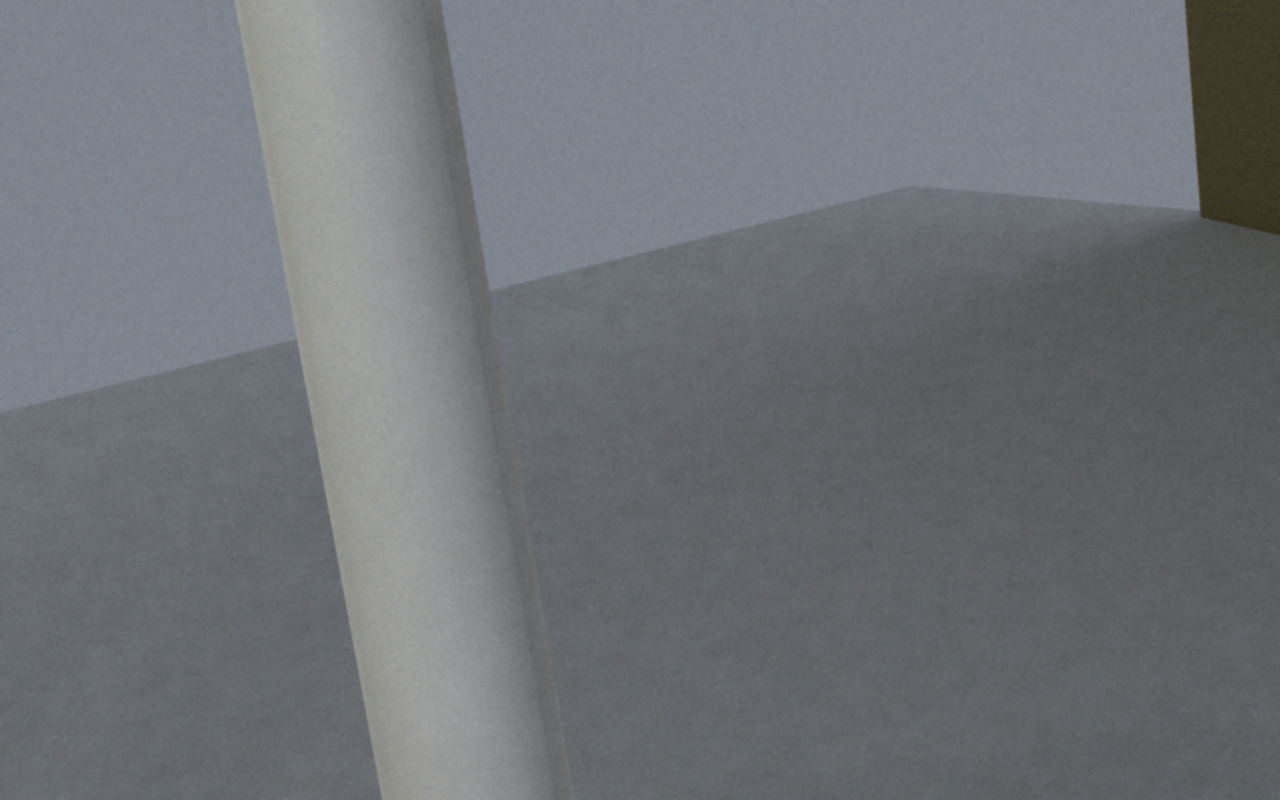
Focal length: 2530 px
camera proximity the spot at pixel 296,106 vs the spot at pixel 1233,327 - the spot at pixel 296,106
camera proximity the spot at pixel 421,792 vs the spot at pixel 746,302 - the spot at pixel 421,792
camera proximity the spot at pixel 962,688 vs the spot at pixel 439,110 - the spot at pixel 439,110
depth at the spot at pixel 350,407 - 0.50 m
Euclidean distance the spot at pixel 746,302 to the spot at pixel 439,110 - 5.23 m
